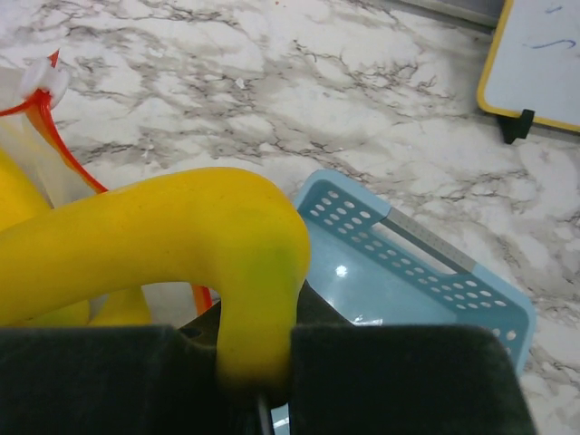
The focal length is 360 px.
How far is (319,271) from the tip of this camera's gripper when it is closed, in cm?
18.5

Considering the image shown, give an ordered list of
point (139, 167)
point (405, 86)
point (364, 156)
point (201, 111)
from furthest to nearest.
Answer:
1. point (405, 86)
2. point (364, 156)
3. point (201, 111)
4. point (139, 167)

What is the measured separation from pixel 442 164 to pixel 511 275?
0.139m

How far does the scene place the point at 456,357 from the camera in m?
0.032

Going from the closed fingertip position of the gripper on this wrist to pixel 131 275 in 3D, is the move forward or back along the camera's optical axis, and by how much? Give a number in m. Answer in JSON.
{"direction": "back", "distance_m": 0.040}

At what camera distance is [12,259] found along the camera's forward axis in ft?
0.368

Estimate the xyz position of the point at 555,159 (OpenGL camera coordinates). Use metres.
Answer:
(0.320, 0.073, -0.429)

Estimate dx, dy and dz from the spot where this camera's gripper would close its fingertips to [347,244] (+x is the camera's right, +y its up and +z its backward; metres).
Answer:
(0.059, -0.005, -0.188)

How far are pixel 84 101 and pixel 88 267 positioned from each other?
27.2 cm

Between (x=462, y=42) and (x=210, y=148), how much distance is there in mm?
344

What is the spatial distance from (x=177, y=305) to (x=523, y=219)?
0.376 meters

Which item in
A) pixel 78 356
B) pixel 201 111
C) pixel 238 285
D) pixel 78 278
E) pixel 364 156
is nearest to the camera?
pixel 78 356

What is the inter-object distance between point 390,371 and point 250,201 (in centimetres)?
6.4

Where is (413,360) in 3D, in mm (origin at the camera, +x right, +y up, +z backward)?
(11, -13, -32)

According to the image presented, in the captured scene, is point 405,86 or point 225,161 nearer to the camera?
point 225,161

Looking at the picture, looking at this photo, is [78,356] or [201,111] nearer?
[78,356]

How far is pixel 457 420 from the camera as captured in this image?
29 millimetres

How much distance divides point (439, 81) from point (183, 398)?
46.1cm

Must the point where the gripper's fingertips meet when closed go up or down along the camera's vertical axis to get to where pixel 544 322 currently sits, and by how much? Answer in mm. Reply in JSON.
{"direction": "down", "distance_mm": 90}

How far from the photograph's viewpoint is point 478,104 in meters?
0.421

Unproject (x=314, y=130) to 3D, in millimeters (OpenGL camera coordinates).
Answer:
(24, 91, -364)

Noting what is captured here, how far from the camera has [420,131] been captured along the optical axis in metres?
0.393

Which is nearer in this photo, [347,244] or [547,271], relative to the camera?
[347,244]

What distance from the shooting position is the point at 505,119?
409 millimetres

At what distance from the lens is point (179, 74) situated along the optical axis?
346mm

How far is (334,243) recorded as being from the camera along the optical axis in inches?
13.29

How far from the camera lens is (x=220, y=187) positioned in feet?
0.309
